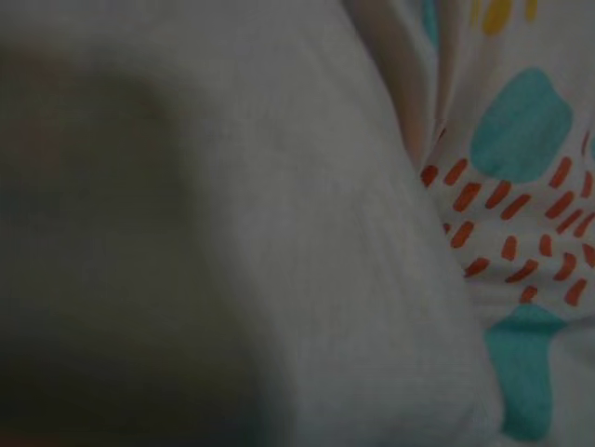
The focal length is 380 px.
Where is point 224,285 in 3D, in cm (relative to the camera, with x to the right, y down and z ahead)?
(-1.3, 1.1, 6.3)

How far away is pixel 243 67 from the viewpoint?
2.73 inches

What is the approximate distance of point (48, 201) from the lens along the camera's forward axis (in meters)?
0.061

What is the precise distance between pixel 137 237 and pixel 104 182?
0.035ft

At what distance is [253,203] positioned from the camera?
0.066 metres

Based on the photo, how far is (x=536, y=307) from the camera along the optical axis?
0.320ft

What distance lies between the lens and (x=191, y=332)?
6.1 cm

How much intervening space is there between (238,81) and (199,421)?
59 millimetres

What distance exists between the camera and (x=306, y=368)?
0.065 meters

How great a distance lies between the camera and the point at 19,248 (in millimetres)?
60

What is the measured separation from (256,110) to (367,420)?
0.061m

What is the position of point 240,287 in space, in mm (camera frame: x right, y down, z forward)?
(-10, 11, 64)

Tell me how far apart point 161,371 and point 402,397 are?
4.3cm

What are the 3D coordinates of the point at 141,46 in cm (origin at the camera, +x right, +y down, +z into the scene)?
(-2.7, -3.0, 6.4)

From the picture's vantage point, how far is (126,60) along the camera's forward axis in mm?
64

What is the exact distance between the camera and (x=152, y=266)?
0.061 meters

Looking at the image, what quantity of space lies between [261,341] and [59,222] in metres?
0.039
